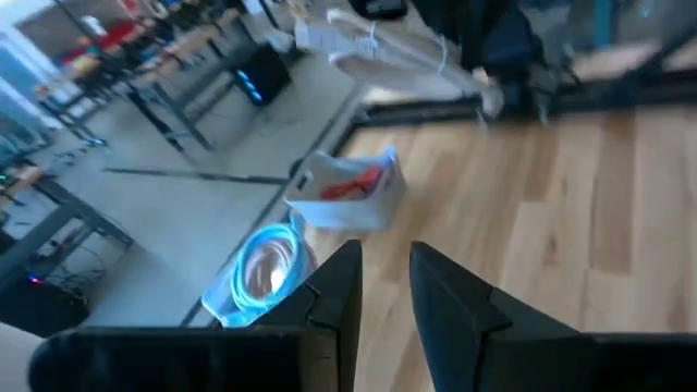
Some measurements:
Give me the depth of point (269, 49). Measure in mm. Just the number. 3740
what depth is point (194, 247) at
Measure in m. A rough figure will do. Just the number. 2.48
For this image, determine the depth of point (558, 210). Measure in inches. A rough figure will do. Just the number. 19
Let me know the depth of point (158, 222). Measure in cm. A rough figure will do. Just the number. 300
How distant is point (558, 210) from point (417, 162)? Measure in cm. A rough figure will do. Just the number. 27
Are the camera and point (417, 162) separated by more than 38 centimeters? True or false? True
